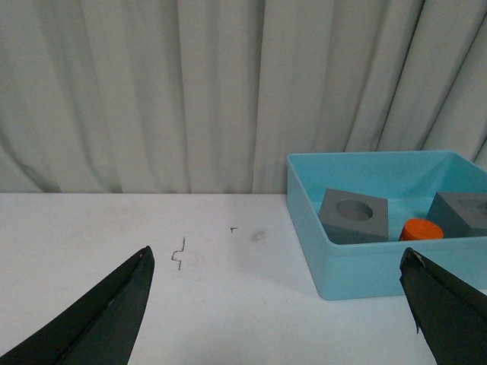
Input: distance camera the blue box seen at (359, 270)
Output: That's 35.6 cm.
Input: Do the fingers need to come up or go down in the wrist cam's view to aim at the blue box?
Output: Go down.
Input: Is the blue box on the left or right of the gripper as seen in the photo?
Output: That's right.
